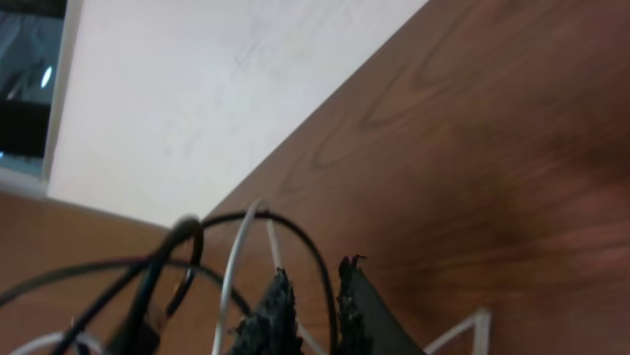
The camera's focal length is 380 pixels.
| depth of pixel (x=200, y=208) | 35.7 inches |
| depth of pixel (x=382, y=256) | 15.0 inches |
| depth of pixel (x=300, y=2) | 17.9 inches |
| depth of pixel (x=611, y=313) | 8.5 inches |
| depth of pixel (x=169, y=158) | 29.0 inches |
